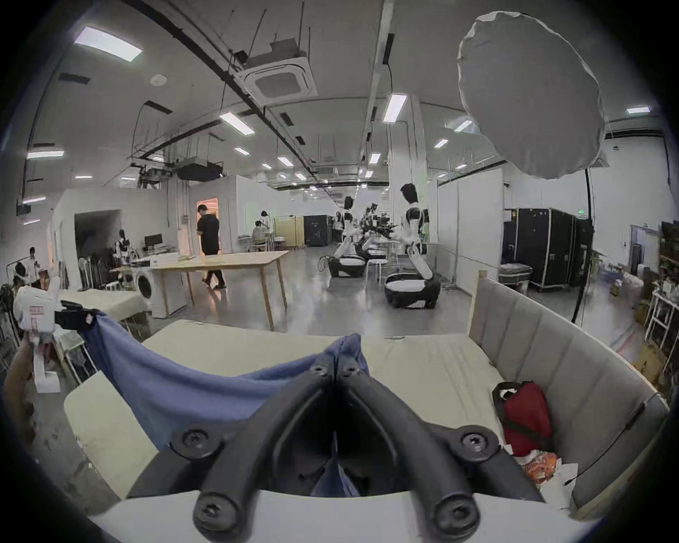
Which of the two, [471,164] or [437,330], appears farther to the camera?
[471,164]

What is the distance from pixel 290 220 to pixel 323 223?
50.48 inches

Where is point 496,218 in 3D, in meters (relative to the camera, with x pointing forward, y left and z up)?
(1.917, -1.900, 0.646)

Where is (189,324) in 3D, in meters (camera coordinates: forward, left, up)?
(1.160, 1.069, -0.381)

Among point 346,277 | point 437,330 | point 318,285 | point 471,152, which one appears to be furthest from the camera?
point 471,152

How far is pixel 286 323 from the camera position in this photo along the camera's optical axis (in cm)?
221.2

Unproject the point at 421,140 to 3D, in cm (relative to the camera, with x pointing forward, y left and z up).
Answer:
(479.3, -236.8, 378.3)

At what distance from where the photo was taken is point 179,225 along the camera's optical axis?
5.917 m

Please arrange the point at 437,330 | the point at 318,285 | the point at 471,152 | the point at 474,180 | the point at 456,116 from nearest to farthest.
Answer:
the point at 437,330
the point at 474,180
the point at 318,285
the point at 456,116
the point at 471,152

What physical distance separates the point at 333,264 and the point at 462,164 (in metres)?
7.155

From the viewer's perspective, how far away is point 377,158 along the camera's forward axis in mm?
6067

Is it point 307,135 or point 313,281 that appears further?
point 307,135

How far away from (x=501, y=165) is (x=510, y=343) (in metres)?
8.695

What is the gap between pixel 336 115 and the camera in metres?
5.481

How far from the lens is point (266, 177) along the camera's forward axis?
24.275 ft

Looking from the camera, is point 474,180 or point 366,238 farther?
point 366,238

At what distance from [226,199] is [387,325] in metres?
6.866

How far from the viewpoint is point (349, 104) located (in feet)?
15.936

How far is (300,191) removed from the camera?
24.634ft

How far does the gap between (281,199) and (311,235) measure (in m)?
1.901

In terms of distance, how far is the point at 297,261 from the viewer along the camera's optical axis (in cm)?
571.3

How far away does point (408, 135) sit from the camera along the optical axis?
4.828 meters

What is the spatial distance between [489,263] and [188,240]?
892.8cm
